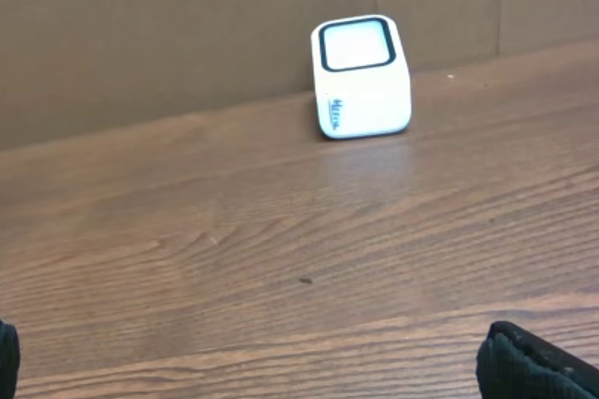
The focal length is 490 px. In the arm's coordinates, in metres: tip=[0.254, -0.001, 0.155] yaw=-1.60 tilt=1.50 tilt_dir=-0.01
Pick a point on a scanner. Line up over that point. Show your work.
Scanner: at (362, 77)
Going straight down, the gripper lands: below the picture
Gap right in the picture ≈ 0.097 m
Gap up in the picture ≈ 0.387 m
Picture right, in the arm's axes = (cos(yaw), sin(yaw)) = (cos(-1.60), sin(-1.60)) = (-0.029, -1.000)
Picture up, in the arm's axes = (-sin(yaw), cos(yaw)) = (1.000, -0.029)
Move = gap right × picture right + gap up × picture up = 0.097 × (-0.029, -1.000) + 0.387 × (1.000, -0.029) = (0.384, -0.108) m
Target = tip + move = (0.254, -0.001) + (0.384, -0.108) = (0.638, -0.109) m
Length of the move = √(0.384² + (-0.108)²) = 0.399 m
Lined up before moving (within 0.02 m)? 0.399 ≥ 0.02, so no
